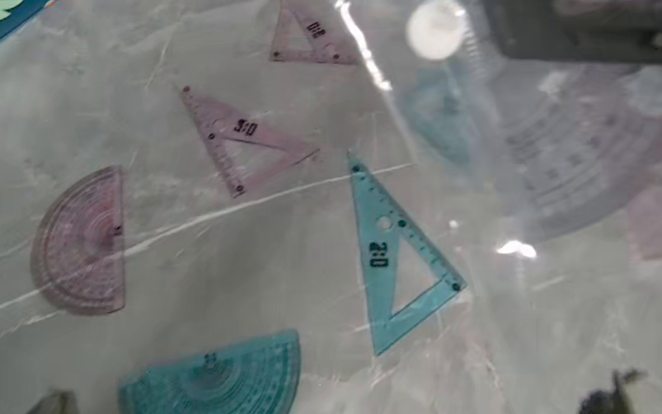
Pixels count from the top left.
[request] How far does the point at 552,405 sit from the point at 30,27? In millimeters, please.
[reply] around 478 mm
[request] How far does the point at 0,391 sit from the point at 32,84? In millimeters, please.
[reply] around 222 mm
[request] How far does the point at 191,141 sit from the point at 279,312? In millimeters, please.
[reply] around 141 mm
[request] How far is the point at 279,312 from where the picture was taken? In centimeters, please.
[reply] around 34.3 cm
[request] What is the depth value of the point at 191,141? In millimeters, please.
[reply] around 407 mm
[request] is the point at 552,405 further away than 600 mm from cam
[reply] no
